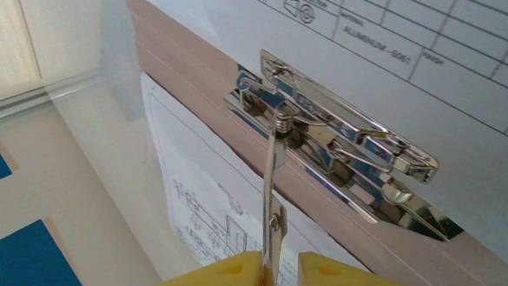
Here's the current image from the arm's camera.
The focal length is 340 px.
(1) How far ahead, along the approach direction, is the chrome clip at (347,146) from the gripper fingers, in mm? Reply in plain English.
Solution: In the pointing direction, the distance still to close between the jaws and the chrome clip at (347,146) is 32 mm.
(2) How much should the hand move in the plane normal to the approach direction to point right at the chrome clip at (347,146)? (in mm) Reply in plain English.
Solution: To line the gripper up with the chrome clip at (347,146) in its own frame, it should move 22 mm to the right and 21 mm up.
